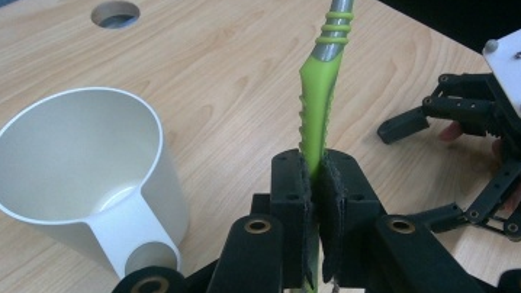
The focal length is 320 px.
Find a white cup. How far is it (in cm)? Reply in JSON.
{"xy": [81, 180], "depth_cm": 20.1}
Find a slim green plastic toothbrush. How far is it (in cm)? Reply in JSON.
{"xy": [318, 71], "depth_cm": 8.0}
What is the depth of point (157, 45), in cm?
32.0
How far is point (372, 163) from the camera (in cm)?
27.4
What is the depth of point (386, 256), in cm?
6.5
